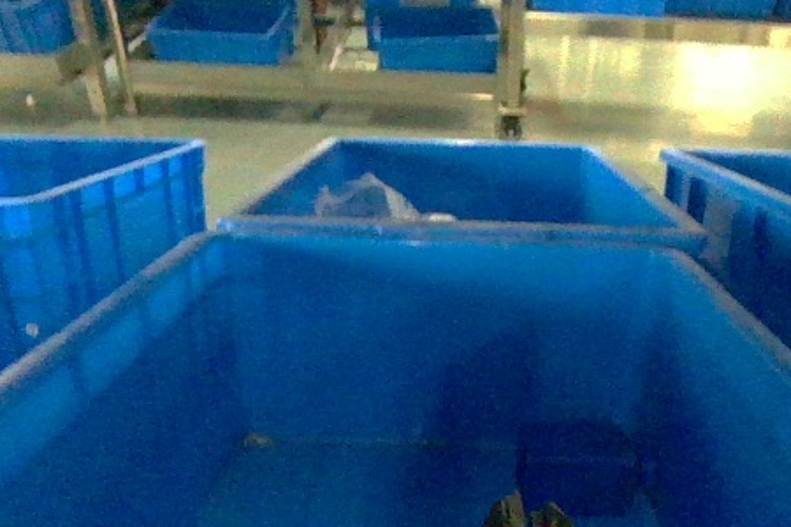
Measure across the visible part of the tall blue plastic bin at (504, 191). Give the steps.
Physical size ≈ 34.4 cm
Opposite edges: (275, 179), (665, 201)
Size in pixels = √((665 - 275)² + (201 - 179)²) = 391 px
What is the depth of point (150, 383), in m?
0.372
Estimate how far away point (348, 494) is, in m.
0.473
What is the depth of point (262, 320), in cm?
49.3
